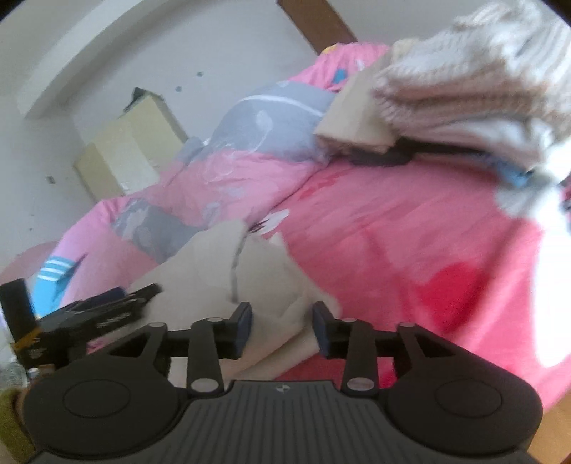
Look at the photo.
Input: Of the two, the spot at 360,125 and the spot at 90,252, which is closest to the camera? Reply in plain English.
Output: Pretty sure it's the spot at 360,125.
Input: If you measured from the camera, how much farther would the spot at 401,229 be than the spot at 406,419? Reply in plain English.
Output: Roughly 0.173 m farther from the camera.
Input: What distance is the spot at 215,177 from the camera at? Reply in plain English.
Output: I'd say 0.556 m.
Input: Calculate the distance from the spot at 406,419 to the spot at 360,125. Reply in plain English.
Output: Just about 0.443 m.
